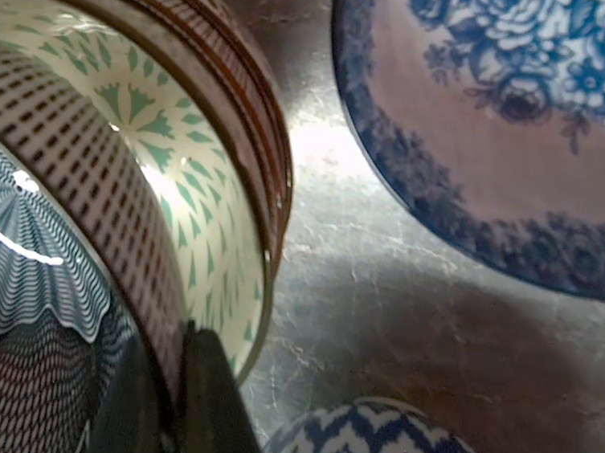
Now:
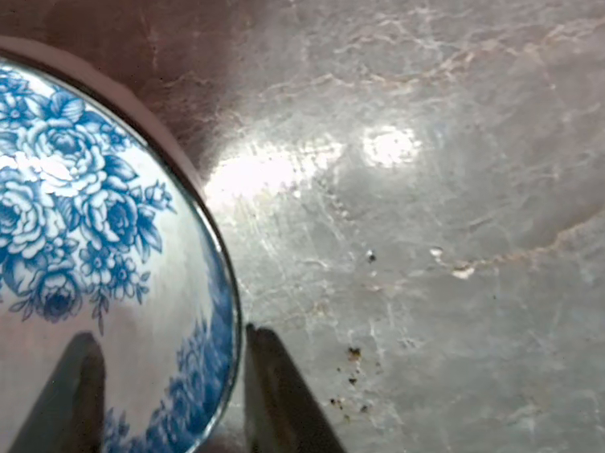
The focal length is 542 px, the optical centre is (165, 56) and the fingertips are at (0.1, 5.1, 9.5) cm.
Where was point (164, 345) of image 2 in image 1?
out of view
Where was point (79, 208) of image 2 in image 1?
[599, 17]
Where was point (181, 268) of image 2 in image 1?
out of view
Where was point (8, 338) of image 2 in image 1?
[461, 117]
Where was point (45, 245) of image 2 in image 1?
[529, 43]
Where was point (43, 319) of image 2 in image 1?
[499, 116]
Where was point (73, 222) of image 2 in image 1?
[580, 31]
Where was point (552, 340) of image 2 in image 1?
out of view
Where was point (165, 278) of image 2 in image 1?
out of view
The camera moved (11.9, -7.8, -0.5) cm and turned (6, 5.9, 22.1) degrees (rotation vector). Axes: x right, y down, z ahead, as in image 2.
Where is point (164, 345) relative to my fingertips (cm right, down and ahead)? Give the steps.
Same point in image 1: out of view, so can't triangulate
Estimated depth ~ 14.5 cm
Right of the camera ~ 0.0 cm
Down from the camera ~ 7.2 cm
From the fingertips = (right, down, depth) - fingertips = (0.0, 7.2, 14.5) - (0.1, 5.1, 9.5) = (-0.1, 2.1, 5.0) cm
Between the fingers? no
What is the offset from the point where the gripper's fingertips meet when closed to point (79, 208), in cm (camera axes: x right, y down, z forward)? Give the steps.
Same point in image 1: (599, 17)
Lens distortion: small
With the camera's turn undone = (599, 17) rotated by (-6, -5.9, -22.1) degrees = (478, -64)
Shift in x = 478 - 79 = 399 px
Pixels from centre = 478 - 165 = 313 px
Depth = (focal length * move right - pixels from centre * move ahead) / shift = (542 * 11.9 - 313 * (-0.5)) / 399 = (6449.8 - (-156.5)) / 399 = 6606.3 / 399 = 16.6 cm
Right of the camera ~ -2.6 cm
Down from the camera ~ 4.4 cm
From the fingertips = (right, down, depth) - fingertips = (-2.6, 4.4, 16.6) - (0.1, 5.1, 9.5) = (-2.7, -0.7, 7.1) cm
Between the fingers? no
